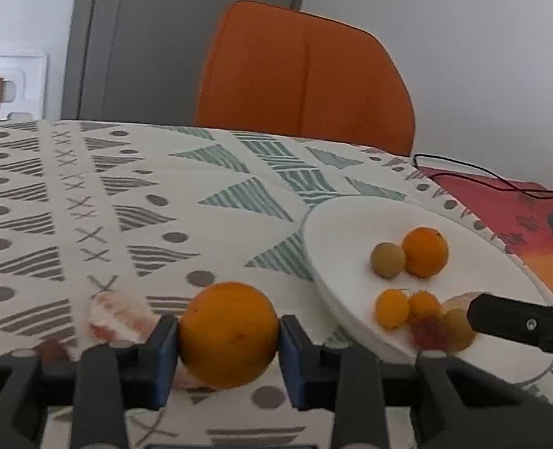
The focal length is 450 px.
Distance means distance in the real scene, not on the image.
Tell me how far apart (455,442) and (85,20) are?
5.451 ft

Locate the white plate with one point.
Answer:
[340,242]

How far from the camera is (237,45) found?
0.71 metres

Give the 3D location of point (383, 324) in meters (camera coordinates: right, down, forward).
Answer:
(0.070, 0.064, 0.277)

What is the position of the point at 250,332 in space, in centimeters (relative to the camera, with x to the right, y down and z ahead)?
(-0.8, 3.3, 13.2)

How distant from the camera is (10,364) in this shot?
8.0cm

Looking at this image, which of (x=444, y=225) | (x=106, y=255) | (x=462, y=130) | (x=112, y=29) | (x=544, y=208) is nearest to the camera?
(x=106, y=255)

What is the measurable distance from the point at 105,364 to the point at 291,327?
0.06 metres

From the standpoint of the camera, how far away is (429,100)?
1168 millimetres

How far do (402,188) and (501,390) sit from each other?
461mm

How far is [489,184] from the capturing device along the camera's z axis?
0.69 meters

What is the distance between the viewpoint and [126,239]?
28.9cm

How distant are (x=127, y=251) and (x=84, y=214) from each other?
0.05 metres

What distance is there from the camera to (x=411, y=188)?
0.52 metres

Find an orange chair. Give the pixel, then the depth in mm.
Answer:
(305, 77), 839 mm

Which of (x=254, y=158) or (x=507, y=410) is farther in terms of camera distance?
(x=254, y=158)

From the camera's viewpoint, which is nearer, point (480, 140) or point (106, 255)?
point (106, 255)

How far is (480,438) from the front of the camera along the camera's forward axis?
0.06 metres

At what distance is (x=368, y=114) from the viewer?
0.88 m

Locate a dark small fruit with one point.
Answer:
(50, 349)
